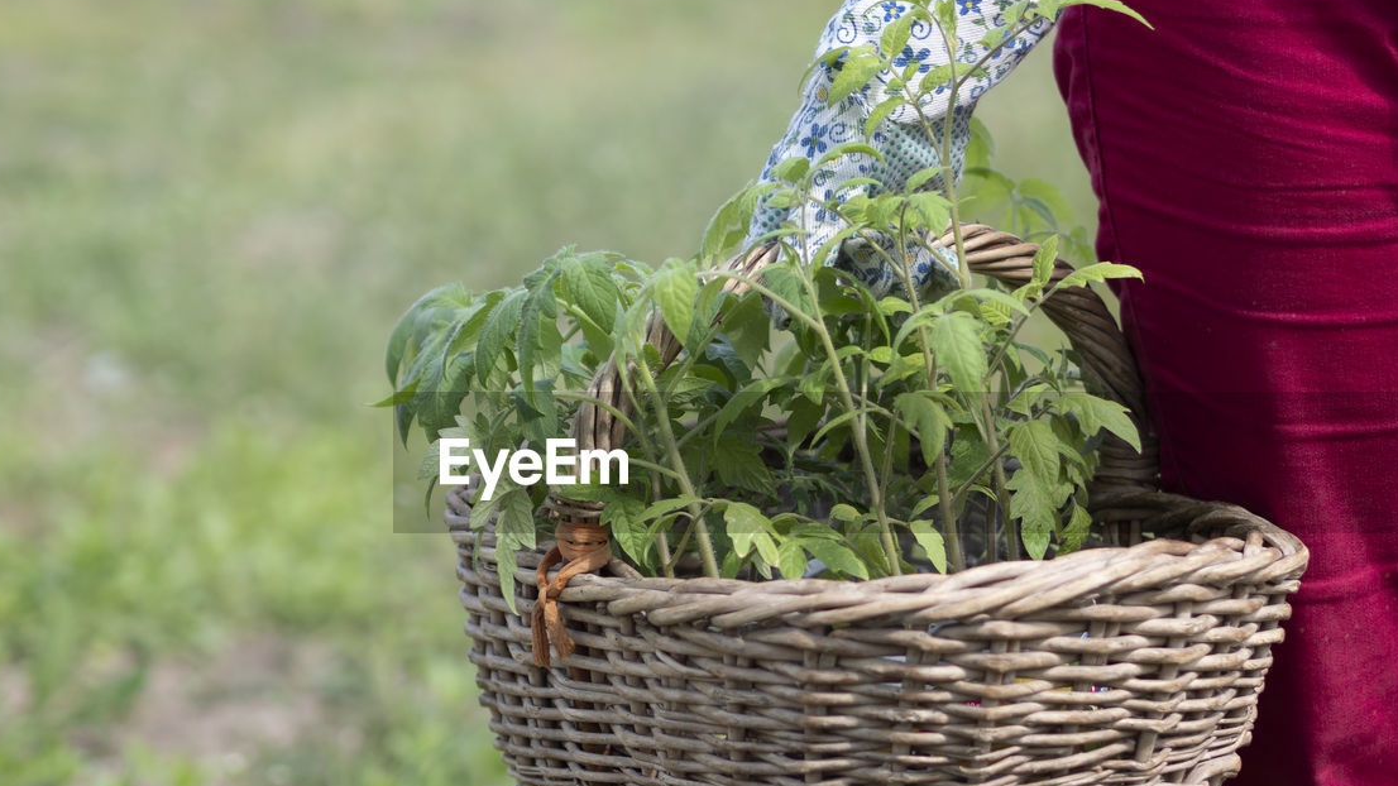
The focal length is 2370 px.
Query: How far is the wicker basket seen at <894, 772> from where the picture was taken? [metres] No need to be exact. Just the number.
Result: 1.07
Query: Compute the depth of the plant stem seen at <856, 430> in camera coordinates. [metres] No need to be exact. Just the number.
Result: 1.16
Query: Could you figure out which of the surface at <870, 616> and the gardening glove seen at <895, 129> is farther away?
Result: gardening glove seen at <895, 129>
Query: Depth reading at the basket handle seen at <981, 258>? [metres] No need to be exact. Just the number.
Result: 1.21
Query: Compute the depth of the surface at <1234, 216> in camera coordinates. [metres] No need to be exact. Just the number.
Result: 1.19
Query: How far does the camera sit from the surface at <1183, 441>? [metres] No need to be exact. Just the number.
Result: 1.26
